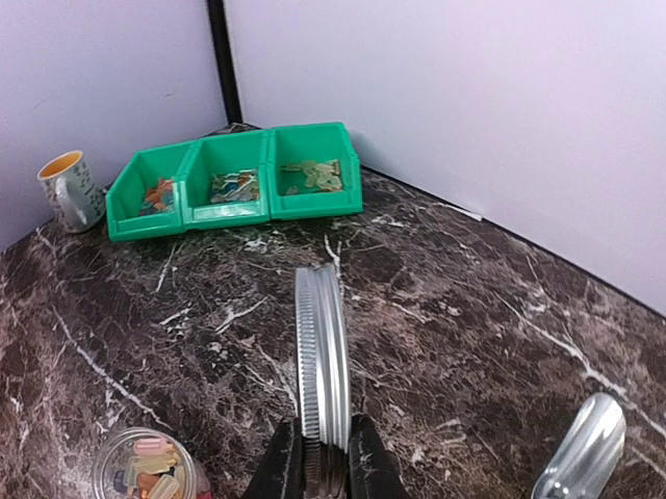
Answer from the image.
In this image, the depth of the point at (340, 445) is roughly 7.6 cm.
The camera depth at the point at (142, 110) is 66.9 cm.
Between the point at (560, 172) and the point at (152, 106), the nearer to the camera turns out to be the point at (560, 172).
